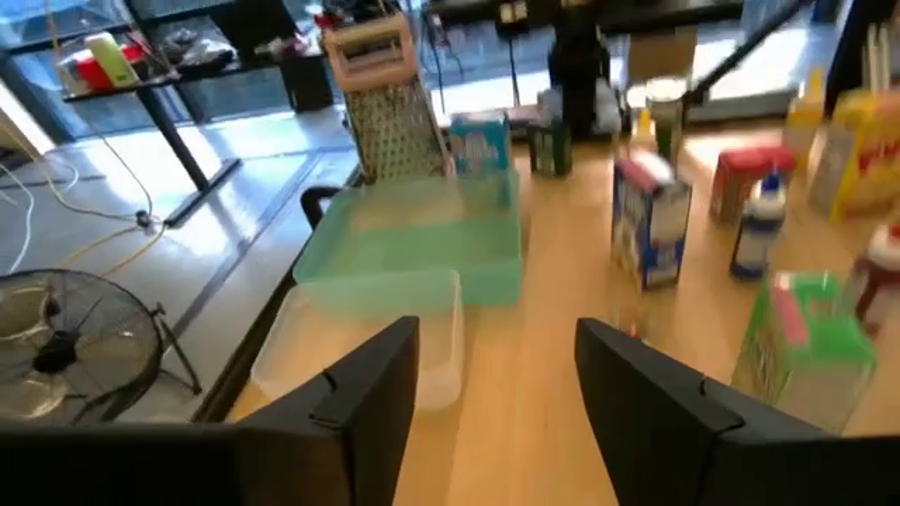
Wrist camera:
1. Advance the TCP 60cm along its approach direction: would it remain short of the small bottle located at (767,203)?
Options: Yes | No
No
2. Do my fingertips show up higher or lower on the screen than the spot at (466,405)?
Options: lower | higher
higher
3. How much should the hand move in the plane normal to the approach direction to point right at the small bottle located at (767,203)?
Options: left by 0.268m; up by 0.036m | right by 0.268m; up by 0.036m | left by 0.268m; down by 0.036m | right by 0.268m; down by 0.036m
right by 0.268m; down by 0.036m
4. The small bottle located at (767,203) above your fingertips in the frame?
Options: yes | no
yes
